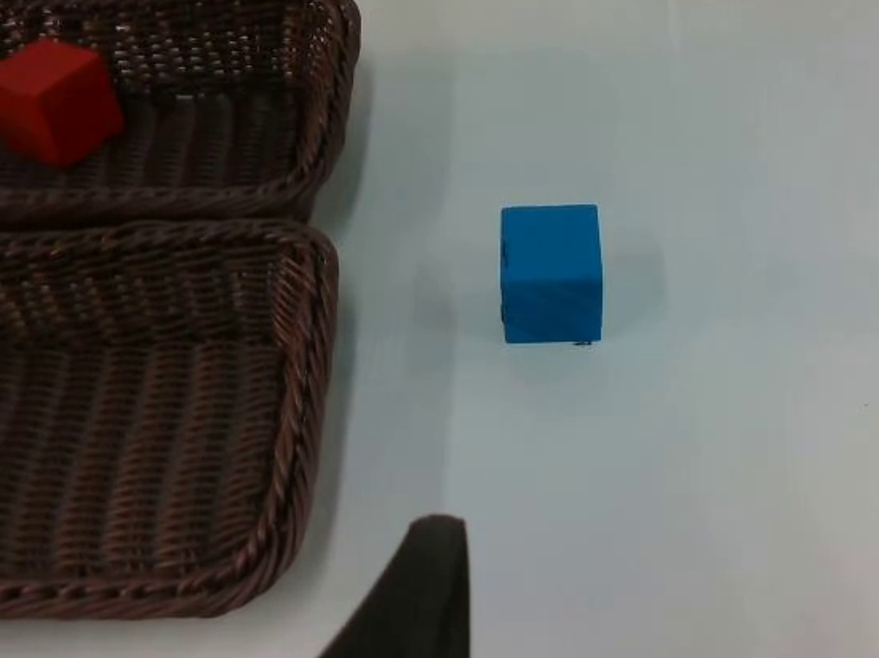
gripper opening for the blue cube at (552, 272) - 0.05 m
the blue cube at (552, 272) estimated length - 0.07 m
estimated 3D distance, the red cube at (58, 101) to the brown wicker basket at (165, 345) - 0.17 m
